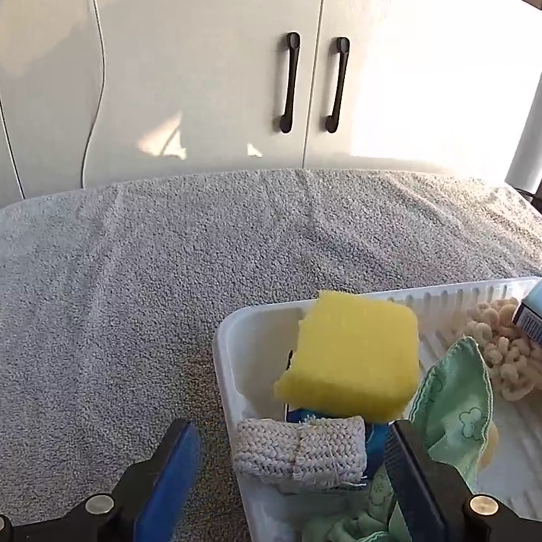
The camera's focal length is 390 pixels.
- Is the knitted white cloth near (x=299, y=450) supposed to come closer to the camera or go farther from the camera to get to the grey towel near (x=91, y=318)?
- Farther.
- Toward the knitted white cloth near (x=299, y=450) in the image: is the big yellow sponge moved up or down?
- Down.
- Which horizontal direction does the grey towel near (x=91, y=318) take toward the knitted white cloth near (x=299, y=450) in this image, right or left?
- Right.
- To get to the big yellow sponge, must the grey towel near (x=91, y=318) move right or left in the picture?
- Right.
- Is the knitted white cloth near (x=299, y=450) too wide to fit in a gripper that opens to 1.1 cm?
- Yep.
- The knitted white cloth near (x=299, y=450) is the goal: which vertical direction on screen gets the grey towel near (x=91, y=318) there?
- Down.
